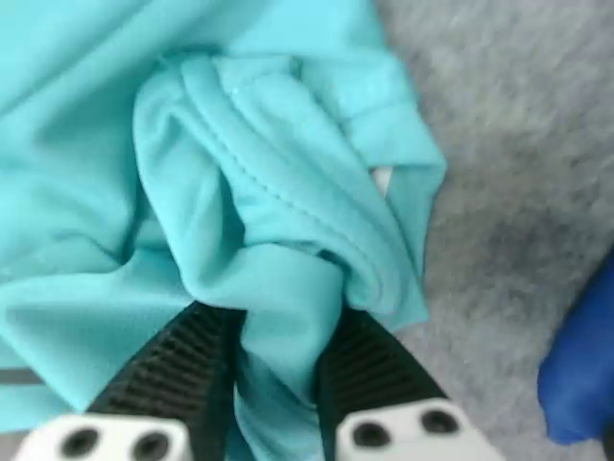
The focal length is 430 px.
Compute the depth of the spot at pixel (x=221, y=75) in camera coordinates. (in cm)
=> Approx. 9.6 centimetres
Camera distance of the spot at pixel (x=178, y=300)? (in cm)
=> Approx. 11.8 centimetres
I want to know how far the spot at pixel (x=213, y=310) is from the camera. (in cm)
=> Approx. 10.9 centimetres
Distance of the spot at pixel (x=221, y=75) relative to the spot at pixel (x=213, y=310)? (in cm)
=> Approx. 5.6 centimetres
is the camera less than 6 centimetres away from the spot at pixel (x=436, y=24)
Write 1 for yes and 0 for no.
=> 0
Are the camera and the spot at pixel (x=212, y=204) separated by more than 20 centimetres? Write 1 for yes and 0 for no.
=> 0
